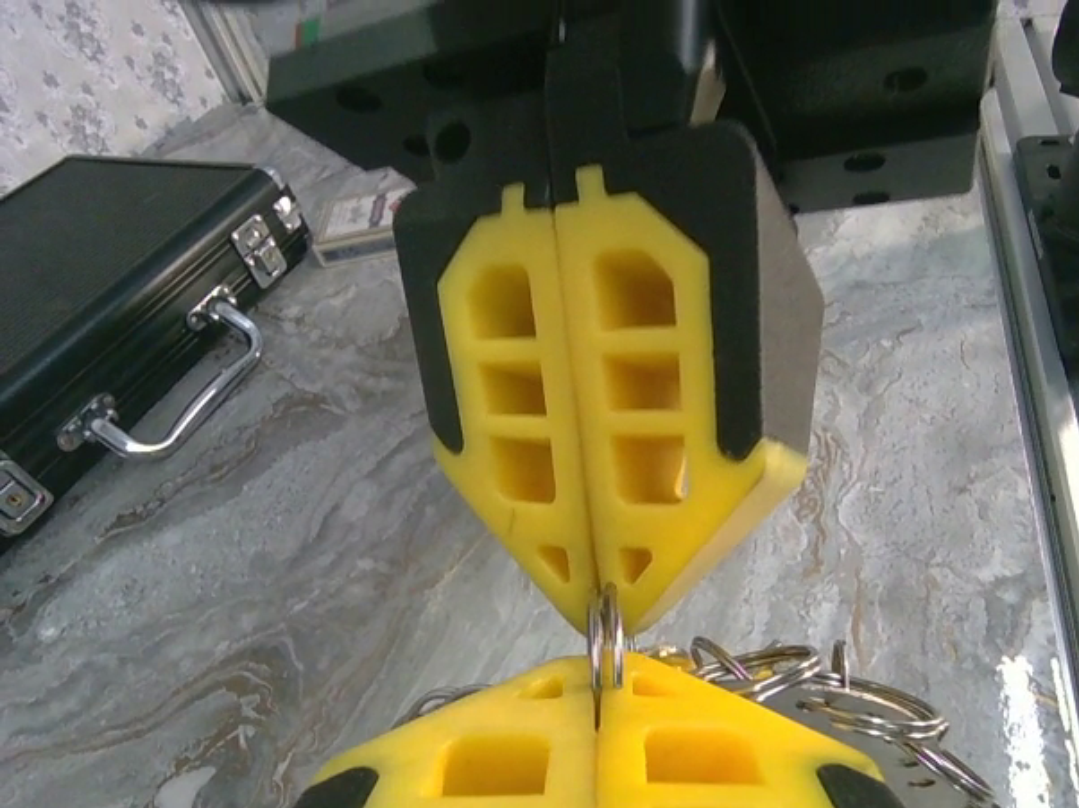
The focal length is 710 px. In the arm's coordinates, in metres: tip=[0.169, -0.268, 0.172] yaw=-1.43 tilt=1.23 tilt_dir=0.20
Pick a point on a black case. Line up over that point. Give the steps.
Black case: pixel (117, 246)
Spot straight below the gripper: below the image
Gap right in the image ≈ -0.289 m
Gap up in the image ≈ 0.316 m
Image right, in the arm's axes = (cos(yaw), sin(yaw)) = (cos(-1.43), sin(-1.43)) = (0.140, -0.990)
Image up, in the arm's axes = (-sin(yaw), cos(yaw)) = (0.990, 0.140)
Move = gap right × image right + gap up × image up = -0.289 × (0.140, -0.990) + 0.316 × (0.990, 0.140) = (0.272, 0.330) m
Target = tip + move = (0.169, -0.268) + (0.272, 0.330) = (0.441, 0.062) m
Distance to move = √(0.272² + 0.330²) = 0.428 m
Already lined up (within 0.02 m)? 0.428 ≥ 0.02, so no
